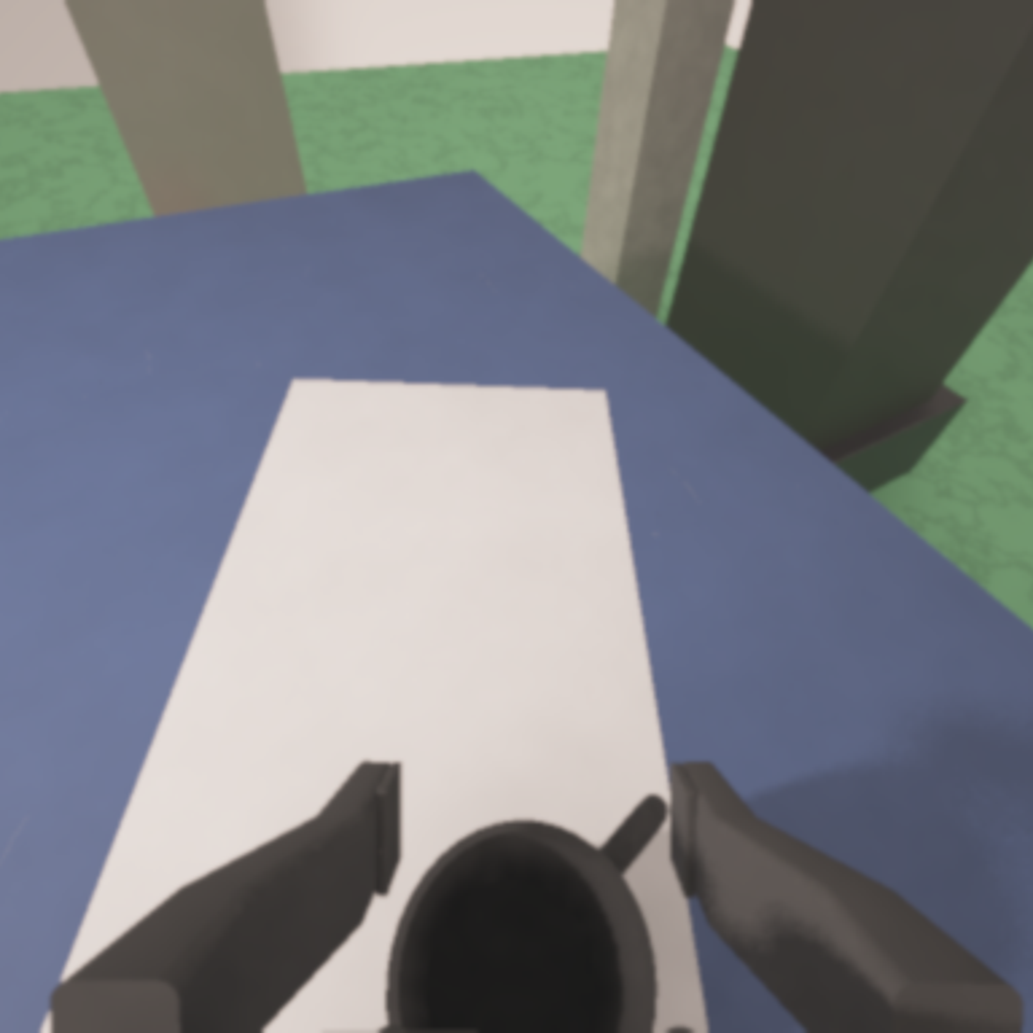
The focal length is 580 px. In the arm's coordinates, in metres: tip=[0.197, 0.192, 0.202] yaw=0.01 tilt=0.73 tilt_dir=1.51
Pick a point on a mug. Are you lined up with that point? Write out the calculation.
Mug: pixel (528, 934)
Going straight down, the gripper lands at: (516, 884)
Offset right in the image ≈ 0.005 m
Offset up in the image ≈ -0.017 m
Image right, in the arm's axes = (cos(yaw), sin(yaw)) = (cos(0.01), sin(0.01)) = (1.000, 0.010)
Image up, in the arm's axes = (-sin(yaw), cos(yaw)) = (-0.010, 1.000)
Move = offset right * image right + offset up * image up = 0.005 * (1.000, 0.010) + (-0.017) * (-0.010, 1.000) = (0.005, -0.017) m
New position = tip + move = (0.197, 0.192) + (0.005, -0.017) = (0.202, 0.175) m
Distance to move = sqrt(0.005^2 + (-0.017)^2) = 0.018 m
Lined up (within 0.02 m)? 0.018 < 0.02, so yes
